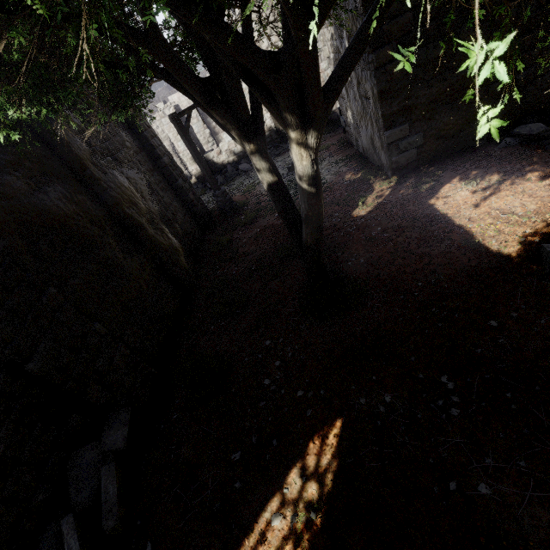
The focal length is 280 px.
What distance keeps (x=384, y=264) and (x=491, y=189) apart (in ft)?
11.2

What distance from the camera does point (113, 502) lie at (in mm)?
3943

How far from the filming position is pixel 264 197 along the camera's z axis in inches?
533

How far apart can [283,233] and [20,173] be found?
6922mm

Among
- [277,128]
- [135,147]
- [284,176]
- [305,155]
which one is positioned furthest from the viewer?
[277,128]

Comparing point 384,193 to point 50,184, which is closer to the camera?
point 50,184

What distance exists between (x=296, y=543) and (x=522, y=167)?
30.5 ft

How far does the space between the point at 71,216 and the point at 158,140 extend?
24.0 feet

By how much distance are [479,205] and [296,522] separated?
740cm

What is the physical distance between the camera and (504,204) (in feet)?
20.7

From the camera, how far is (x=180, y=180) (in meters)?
12.2

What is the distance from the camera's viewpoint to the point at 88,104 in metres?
8.59

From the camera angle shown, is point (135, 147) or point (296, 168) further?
point (135, 147)

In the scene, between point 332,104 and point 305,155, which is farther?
point 305,155

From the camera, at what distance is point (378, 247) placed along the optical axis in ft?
23.2

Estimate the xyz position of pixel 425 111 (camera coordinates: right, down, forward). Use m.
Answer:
(4.48, -4.86, 8.16)

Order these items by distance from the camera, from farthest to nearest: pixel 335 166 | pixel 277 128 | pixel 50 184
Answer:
pixel 277 128 > pixel 335 166 > pixel 50 184

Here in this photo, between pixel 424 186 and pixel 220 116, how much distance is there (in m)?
6.53

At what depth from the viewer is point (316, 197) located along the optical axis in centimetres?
454

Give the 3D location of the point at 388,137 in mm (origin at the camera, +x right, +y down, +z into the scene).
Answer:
(3506, -4252, 8531)

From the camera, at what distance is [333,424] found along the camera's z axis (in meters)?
4.37

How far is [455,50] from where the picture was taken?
731cm

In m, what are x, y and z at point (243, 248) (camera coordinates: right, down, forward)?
(-1.18, -0.99, 10.34)
